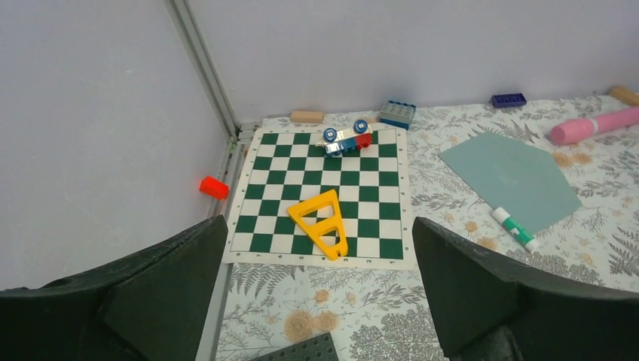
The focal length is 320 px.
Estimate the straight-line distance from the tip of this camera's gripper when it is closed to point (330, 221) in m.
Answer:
0.413

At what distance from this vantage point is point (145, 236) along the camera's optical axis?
467 millimetres

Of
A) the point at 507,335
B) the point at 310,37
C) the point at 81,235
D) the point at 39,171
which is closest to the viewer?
the point at 507,335

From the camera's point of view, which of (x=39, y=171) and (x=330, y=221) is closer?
(x=39, y=171)

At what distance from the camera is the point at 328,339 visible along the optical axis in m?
0.449

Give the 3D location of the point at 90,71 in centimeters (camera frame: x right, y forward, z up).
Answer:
(-27.4, 38.0, 13.4)

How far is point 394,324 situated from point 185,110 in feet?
1.668

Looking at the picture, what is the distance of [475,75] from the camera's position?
0.681 m

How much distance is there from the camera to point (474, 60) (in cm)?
65.4

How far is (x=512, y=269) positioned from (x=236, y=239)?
0.535 meters

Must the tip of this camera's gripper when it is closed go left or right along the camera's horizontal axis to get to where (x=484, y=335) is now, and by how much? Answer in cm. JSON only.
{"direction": "right", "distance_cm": 4.5}

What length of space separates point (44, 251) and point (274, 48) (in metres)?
0.501

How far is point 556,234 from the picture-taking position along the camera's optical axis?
1.697ft

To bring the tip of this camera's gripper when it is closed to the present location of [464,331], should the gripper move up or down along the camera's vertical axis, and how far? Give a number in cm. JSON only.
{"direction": "down", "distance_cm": 2.5}

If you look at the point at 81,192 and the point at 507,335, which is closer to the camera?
the point at 507,335

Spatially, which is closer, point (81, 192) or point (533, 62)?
point (81, 192)

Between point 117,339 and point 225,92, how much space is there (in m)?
0.715

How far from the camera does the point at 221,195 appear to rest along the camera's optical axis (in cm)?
65.2

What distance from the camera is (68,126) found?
0.348 m

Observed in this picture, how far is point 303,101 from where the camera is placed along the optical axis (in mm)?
743

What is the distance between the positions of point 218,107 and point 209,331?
1.534 ft

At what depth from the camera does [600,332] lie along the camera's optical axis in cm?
5.1

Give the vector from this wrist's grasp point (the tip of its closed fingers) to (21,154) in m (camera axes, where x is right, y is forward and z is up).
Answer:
(-0.276, 0.149, 0.046)

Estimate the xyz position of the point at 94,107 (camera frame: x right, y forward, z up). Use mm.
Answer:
(-272, 385, 92)

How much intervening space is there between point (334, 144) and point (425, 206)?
0.210 m

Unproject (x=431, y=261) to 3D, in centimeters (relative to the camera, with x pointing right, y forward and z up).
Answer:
(4.3, 12.5, -3.0)

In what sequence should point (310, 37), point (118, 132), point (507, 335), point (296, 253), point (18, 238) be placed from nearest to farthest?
point (507, 335), point (18, 238), point (118, 132), point (296, 253), point (310, 37)
